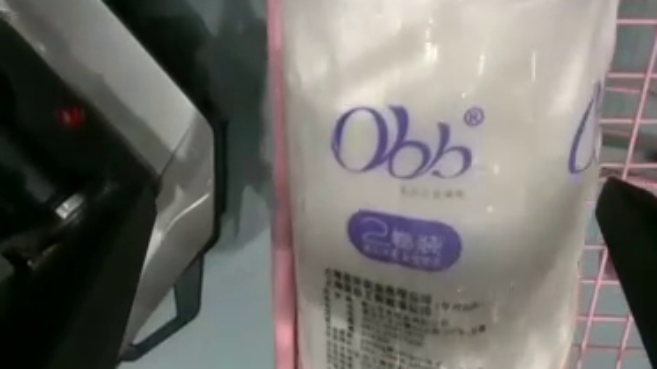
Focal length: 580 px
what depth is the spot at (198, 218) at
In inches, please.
28.0 in
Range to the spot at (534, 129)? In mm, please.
118 mm
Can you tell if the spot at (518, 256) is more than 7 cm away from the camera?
yes
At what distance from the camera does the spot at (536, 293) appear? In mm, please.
134 mm
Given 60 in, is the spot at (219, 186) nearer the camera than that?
yes
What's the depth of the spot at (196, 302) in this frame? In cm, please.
75.7 cm
